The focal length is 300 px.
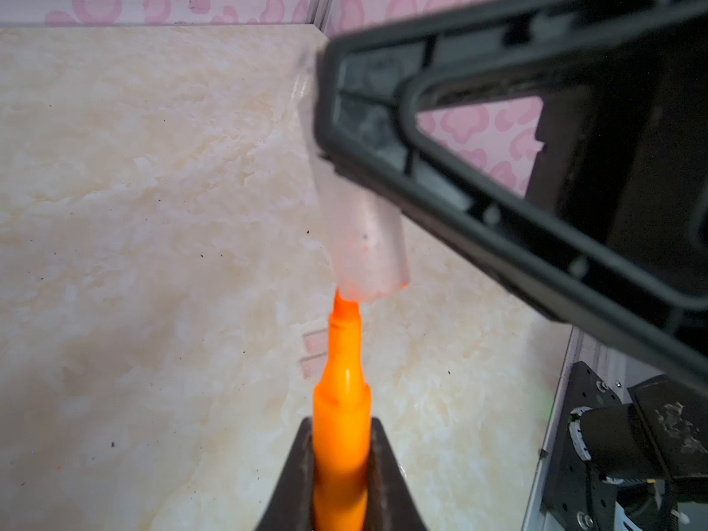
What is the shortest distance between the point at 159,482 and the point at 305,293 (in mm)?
174

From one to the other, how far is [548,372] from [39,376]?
1.664ft

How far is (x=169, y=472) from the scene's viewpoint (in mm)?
192

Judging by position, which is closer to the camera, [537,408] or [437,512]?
[437,512]

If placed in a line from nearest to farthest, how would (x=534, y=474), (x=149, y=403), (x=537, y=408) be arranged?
(x=149, y=403), (x=534, y=474), (x=537, y=408)

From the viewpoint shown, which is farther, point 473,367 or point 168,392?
point 473,367

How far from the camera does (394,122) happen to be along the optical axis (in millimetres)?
47

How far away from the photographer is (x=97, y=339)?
0.686ft

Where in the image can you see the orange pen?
[341, 381]

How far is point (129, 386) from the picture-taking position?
205 mm

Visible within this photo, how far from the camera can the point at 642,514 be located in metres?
0.329

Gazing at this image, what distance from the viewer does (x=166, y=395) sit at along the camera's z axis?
0.693 ft

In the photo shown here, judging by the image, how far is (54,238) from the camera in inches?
8.99

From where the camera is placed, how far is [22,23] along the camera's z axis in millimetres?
331

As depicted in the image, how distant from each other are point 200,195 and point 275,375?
19.1 cm

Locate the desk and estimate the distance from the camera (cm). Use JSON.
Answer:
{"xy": [109, 183], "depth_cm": 26.9}

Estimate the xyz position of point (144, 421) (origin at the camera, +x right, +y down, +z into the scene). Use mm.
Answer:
(-146, 101, 199)

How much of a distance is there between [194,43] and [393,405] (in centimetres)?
52.6

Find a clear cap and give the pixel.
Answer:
(362, 239)

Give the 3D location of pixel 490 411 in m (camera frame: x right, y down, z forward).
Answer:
(0.146, 0.146, 0.327)
